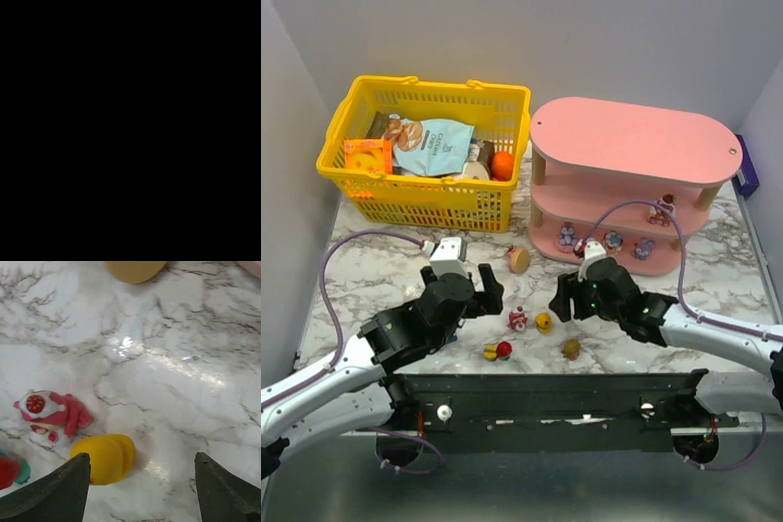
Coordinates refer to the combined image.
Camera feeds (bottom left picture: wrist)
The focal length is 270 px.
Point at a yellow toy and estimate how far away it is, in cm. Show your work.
Location: (106, 457)
Edges: (100, 435), (106, 484)
Size in the image = sqrt((106 - 100)**2 + (484 - 435)**2) = 49 px
Physical size ~ 3.6 cm
Distance from the camera = focal length * physical size / size in the image = 270 * 3.6 / 49 = 19.8 cm
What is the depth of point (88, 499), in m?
0.246
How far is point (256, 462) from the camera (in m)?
0.201
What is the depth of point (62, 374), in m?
0.256
